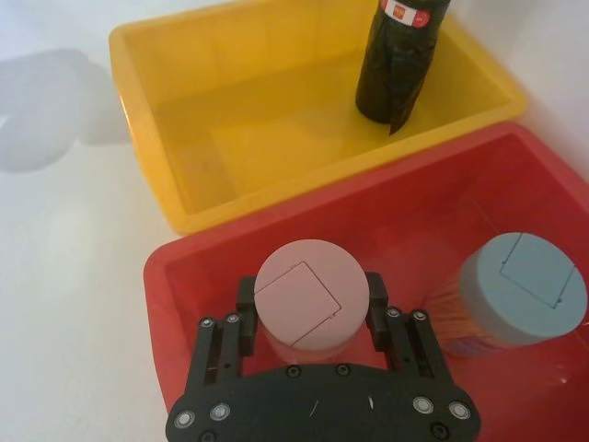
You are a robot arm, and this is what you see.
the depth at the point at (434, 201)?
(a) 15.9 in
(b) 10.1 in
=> (b) 10.1 in
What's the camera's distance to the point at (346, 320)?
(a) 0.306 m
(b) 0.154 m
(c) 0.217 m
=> (b) 0.154 m
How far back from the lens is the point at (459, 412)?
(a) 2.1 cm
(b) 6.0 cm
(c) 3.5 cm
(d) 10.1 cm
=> (d) 10.1 cm
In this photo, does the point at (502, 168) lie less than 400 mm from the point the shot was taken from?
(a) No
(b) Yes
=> (b) Yes
